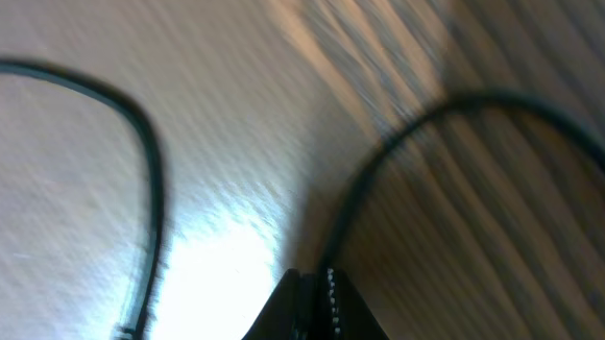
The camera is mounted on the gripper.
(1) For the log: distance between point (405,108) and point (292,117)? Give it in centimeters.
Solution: 3.4
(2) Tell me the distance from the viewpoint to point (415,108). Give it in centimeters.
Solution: 10.0
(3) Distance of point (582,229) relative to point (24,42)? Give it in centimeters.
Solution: 18.3
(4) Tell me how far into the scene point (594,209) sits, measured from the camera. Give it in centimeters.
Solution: 9.5
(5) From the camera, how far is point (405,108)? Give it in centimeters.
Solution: 10.0
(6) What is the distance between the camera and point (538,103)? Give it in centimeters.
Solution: 9.6
